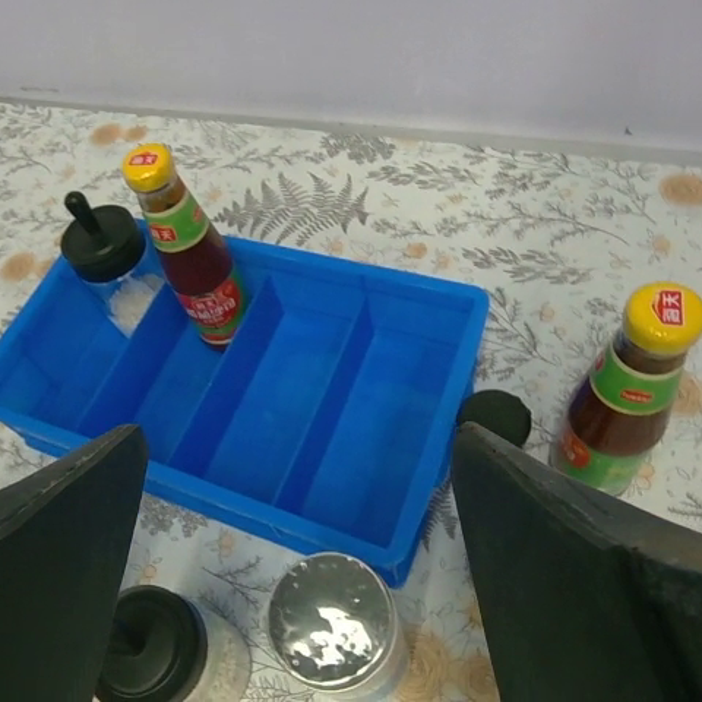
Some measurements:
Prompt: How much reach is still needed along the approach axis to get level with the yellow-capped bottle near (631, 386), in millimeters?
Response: 105 millimeters more.

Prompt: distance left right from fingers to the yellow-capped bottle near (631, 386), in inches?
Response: It's 6.4 inches to the right.

